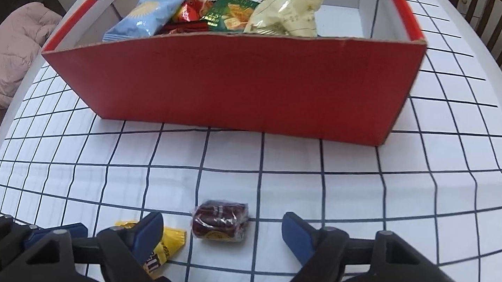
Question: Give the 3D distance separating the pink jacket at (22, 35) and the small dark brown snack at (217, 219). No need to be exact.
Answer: Roughly 1118 mm.

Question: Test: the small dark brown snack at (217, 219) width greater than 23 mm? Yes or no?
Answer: Yes.

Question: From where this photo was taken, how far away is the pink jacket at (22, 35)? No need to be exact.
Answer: Roughly 731 mm.

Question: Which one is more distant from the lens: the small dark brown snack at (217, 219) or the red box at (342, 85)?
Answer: The small dark brown snack.

